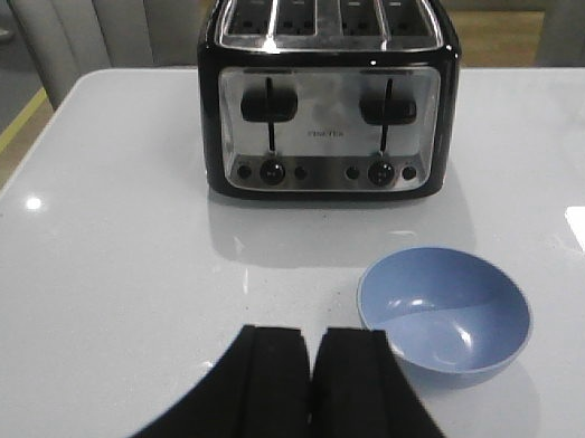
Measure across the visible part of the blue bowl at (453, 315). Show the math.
Real span: about 13.3 cm
Edges: (360, 282), (526, 337)
Apparent span = sqrt((526 - 360)^2 + (337 - 282)^2) = 175 px
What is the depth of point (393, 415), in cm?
8.6
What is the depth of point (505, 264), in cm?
54.6
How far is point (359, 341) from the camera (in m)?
0.110
